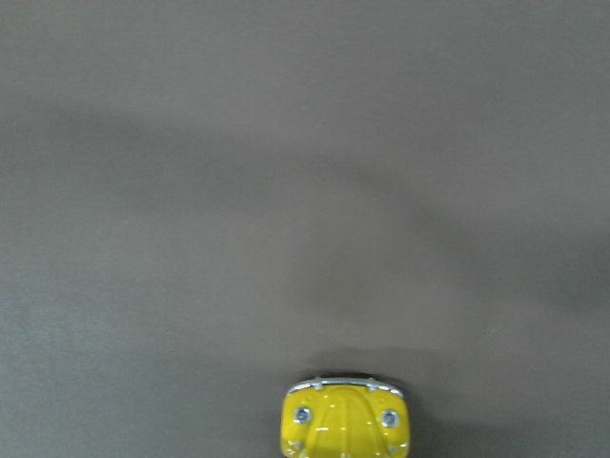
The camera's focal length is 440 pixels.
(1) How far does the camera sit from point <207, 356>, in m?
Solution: 0.174 metres
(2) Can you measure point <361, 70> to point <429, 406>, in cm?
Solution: 13.8 centimetres
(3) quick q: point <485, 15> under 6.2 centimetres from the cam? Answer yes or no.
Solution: No
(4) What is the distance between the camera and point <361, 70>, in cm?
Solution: 12.5 centimetres
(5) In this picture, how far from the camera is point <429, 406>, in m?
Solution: 0.185 metres
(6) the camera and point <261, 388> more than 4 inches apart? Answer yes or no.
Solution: Yes
